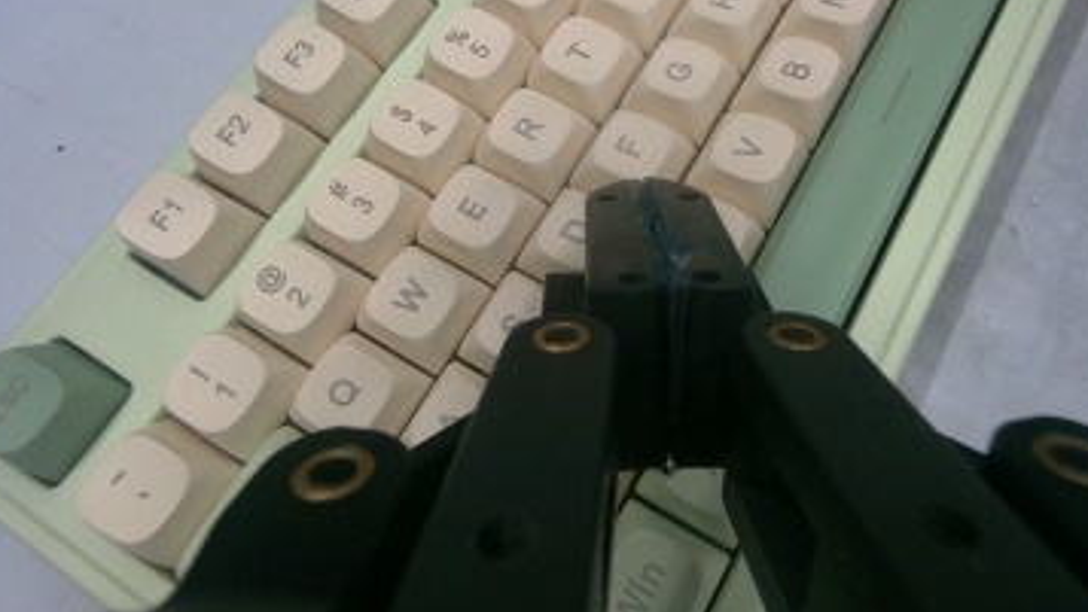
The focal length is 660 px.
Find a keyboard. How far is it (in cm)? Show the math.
Position in the image: (464, 111)
Endpoints: (14, 339), (1055, 13)
Size in pixels = √((1055 - 14)² + (339 - 13)²) = 1091 px
Physical size ≈ 20.8 cm
Distance from the camera = focal length · physical size / size in pixels = 660 · 20.8 / 1091 = 12.6 cm
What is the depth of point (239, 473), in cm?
10.8
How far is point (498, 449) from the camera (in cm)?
6.1
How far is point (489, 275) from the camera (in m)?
0.116
